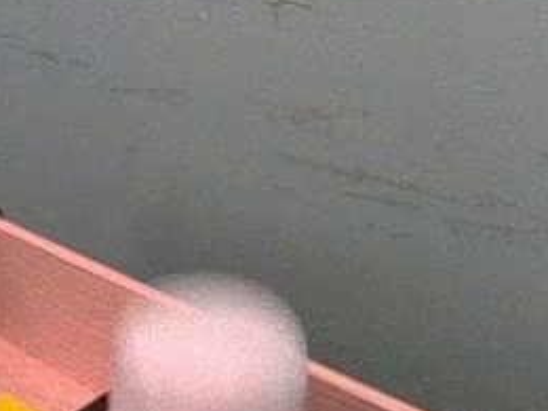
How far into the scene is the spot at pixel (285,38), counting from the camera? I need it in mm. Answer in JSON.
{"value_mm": 320}
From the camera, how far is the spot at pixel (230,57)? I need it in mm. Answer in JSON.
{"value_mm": 335}
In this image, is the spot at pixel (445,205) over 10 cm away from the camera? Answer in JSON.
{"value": true}
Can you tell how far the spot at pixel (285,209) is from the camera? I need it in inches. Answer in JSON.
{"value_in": 13.6}
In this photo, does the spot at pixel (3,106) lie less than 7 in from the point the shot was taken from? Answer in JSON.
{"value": false}
